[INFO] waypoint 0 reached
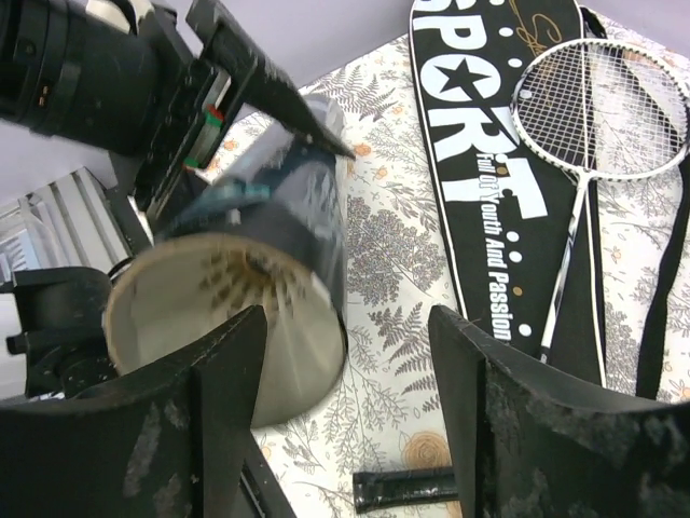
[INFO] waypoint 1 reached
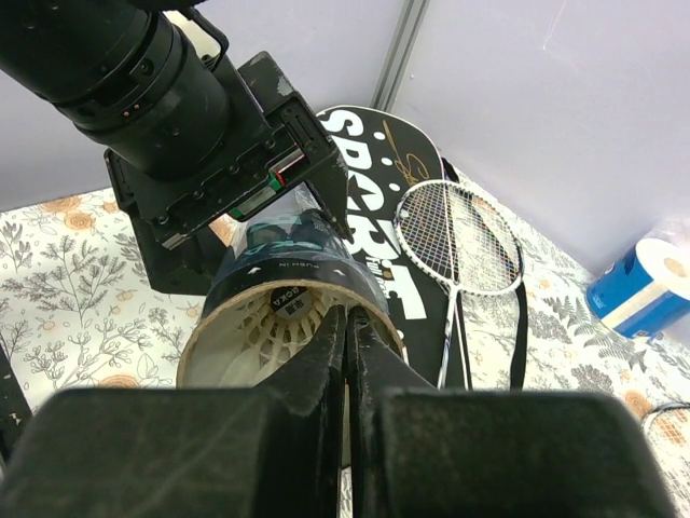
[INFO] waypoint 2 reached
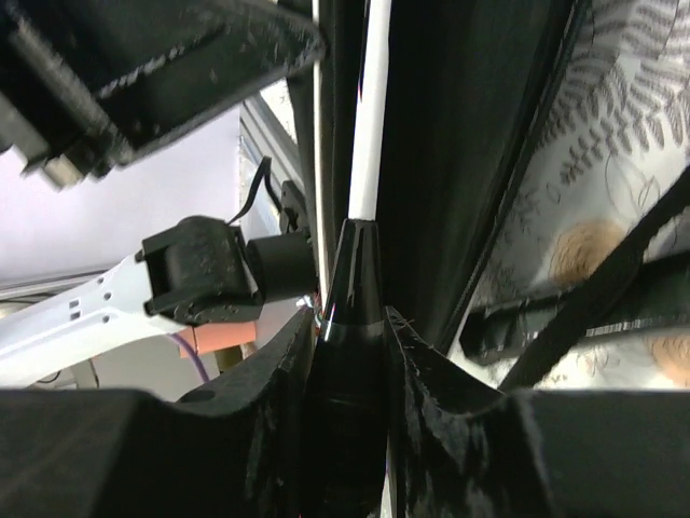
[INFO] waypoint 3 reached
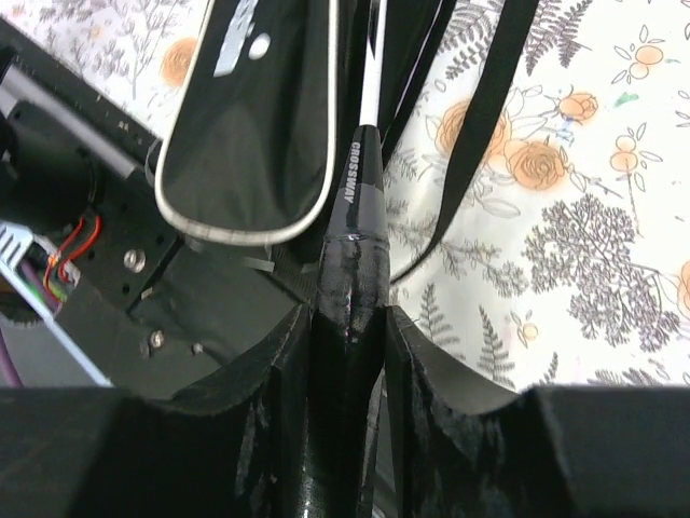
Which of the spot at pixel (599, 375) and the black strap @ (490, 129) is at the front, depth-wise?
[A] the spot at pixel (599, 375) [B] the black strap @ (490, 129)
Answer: [A] the spot at pixel (599, 375)
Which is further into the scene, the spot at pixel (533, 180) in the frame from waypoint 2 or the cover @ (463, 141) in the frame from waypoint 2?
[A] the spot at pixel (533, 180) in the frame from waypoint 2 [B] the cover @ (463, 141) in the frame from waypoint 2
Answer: [A] the spot at pixel (533, 180) in the frame from waypoint 2
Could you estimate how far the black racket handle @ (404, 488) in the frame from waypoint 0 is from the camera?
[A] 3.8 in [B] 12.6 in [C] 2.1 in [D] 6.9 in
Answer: [B] 12.6 in
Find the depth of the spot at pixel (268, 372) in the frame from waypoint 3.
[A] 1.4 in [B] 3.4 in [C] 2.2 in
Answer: [B] 3.4 in
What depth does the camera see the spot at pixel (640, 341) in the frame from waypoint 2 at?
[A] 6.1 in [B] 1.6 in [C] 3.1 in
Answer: [A] 6.1 in
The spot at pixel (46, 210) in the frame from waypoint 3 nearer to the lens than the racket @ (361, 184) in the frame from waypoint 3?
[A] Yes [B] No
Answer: [B] No
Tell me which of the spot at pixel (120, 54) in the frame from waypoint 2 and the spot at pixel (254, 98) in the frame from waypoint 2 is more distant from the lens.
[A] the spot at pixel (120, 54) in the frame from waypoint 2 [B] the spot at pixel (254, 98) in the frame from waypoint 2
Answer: [B] the spot at pixel (254, 98) in the frame from waypoint 2
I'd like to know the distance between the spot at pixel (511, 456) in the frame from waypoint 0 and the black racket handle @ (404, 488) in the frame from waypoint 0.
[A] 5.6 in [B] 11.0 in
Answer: [B] 11.0 in
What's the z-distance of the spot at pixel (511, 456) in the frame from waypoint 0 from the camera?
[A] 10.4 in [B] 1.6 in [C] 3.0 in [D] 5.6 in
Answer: [C] 3.0 in
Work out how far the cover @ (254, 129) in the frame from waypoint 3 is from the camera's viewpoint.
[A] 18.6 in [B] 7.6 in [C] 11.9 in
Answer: [B] 7.6 in
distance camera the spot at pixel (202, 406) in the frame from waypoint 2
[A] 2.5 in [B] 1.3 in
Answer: [A] 2.5 in
